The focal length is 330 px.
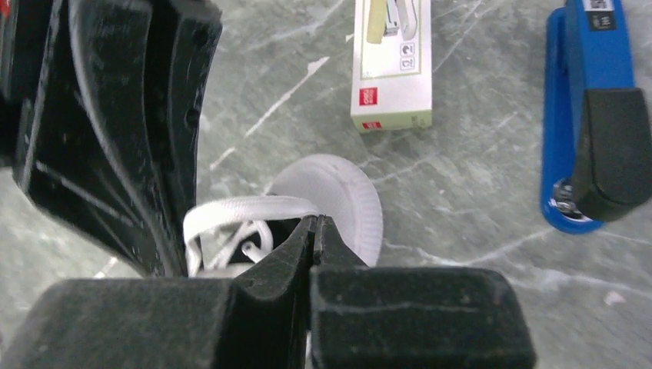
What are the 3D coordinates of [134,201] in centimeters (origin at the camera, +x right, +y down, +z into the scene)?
(-7.6, 0.7, 12.7)

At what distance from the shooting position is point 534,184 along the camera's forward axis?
0.22 metres

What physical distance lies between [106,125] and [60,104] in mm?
23

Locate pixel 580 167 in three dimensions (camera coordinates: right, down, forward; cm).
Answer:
(12.7, -0.8, 16.8)

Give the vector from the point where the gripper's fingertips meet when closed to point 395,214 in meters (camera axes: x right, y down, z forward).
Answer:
(0.052, 0.004, 0.093)

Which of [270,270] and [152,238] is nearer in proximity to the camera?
[270,270]

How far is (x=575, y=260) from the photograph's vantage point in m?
0.20

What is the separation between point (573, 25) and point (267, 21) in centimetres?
24.2

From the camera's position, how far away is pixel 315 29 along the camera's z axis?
293 mm

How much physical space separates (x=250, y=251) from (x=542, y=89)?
0.743 ft

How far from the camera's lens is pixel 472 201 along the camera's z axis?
0.23m

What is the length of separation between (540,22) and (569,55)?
0.05 meters

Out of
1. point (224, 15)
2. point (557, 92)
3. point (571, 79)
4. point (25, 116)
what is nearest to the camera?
point (25, 116)

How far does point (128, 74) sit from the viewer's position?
11.2 cm

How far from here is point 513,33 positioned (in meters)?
0.24

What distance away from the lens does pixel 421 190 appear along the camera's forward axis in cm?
24.0

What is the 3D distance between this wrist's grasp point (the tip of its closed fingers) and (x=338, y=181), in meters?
0.07

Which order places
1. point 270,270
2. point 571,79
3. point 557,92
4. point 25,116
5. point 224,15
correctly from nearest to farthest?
1. point 270,270
2. point 25,116
3. point 571,79
4. point 557,92
5. point 224,15

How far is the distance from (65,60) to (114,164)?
36mm

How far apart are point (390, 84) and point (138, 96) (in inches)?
6.14

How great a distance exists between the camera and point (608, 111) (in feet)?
0.54

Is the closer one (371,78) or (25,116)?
(25,116)

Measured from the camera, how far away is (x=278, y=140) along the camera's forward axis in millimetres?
283

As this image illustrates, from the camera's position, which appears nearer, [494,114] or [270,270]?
[270,270]

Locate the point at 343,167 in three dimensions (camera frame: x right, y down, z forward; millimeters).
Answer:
(7, -10, 222)

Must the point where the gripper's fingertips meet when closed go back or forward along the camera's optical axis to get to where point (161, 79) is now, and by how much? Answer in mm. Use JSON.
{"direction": "back", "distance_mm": 24}

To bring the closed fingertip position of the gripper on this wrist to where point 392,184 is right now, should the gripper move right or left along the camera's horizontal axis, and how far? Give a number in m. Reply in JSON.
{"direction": "right", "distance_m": 0.050}
